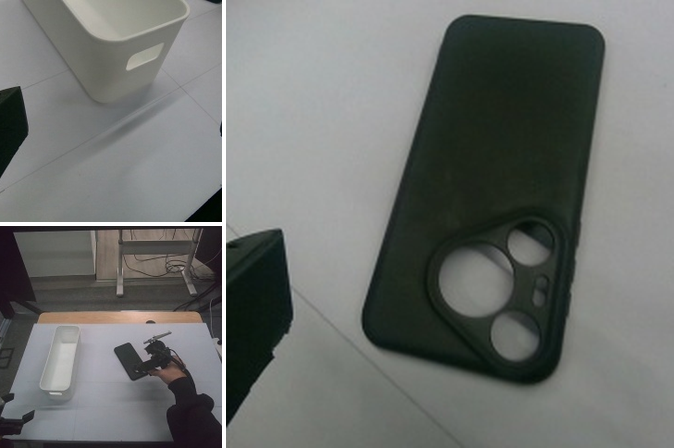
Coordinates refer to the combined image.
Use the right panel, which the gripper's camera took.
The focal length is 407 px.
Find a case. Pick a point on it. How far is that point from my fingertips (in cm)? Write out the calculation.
Where the fingertips would meet: at (481, 247), depth ≈ 11.2 cm
Case: at (494, 187), depth ≈ 17.0 cm
Ahead = object depth − fingertip depth = 17.0 − 11.2 = 5.8 cm
Right of the fingertips ≈ 1.0 cm
Down from the fingertips ≈ -2.2 cm
Straight-line distance = √(ahead² + right² + down²) = √(5.8² + 1.0² + (-2.2)²) = 6.3 cm
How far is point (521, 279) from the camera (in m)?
0.156
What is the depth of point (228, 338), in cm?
6.9
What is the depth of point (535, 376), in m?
0.147
